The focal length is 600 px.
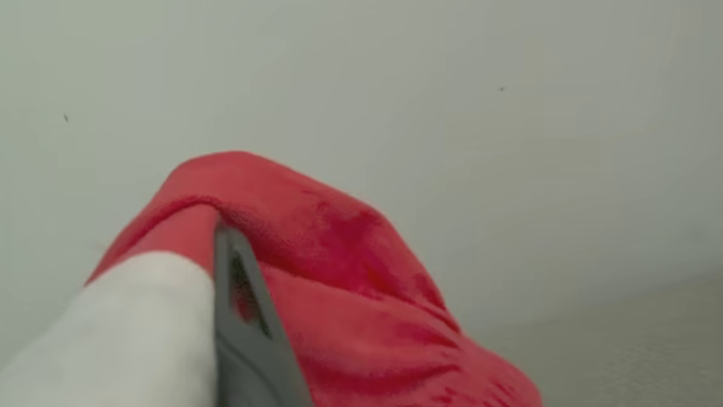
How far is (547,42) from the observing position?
84.3 cm

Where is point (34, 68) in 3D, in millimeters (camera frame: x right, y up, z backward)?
(-346, 148, -568)

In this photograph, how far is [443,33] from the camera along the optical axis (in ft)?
2.545

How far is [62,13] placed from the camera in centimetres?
57.1

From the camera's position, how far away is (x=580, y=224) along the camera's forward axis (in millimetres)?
930

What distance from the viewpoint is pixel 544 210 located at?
0.898m

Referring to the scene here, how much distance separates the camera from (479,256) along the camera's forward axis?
2.849ft

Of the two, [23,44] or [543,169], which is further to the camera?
[543,169]

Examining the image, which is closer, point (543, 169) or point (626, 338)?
point (626, 338)

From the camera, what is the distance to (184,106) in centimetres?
64.9

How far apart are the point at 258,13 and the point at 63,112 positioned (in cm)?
24.9

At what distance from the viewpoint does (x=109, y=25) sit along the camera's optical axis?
596mm

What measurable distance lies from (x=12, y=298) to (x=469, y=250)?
597mm

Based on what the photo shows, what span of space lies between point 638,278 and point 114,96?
32.13 inches

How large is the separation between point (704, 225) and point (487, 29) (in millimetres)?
502

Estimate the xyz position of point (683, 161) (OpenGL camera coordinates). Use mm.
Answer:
(461, 62, -990)

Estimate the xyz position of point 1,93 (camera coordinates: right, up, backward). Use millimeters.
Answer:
(-380, 120, -557)

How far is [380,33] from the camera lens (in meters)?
0.739

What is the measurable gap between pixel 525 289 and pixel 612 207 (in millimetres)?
174

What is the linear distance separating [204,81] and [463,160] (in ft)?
1.180
